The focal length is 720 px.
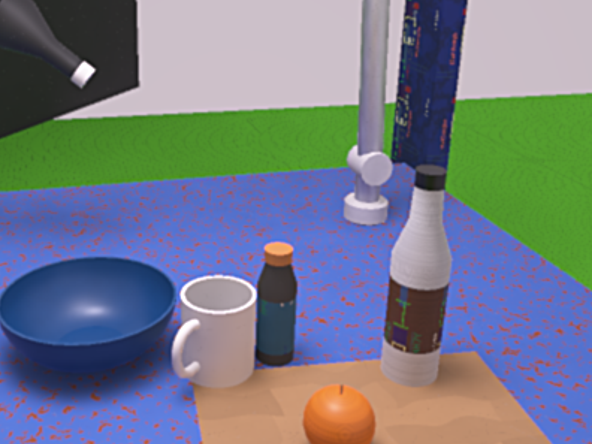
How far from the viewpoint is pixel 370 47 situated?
1061 mm

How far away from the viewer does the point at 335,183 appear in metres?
1.340

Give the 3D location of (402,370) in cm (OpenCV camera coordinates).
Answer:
(11.1, 15.4, 77.6)

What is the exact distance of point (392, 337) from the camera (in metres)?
0.771

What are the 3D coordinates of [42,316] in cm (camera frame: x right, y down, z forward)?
(-29.5, 11.0, 82.6)

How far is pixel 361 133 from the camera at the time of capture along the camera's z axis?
3.682 ft

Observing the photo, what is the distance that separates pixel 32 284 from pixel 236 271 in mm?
284

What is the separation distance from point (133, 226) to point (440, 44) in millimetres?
1034

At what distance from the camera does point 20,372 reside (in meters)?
0.758

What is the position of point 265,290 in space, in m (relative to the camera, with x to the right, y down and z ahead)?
(-0.033, 0.072, 0.765)

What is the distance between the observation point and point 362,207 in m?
1.151

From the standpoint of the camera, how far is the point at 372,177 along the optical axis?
113.4 centimetres

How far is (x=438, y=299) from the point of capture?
74.6 centimetres

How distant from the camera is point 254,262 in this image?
1.026m
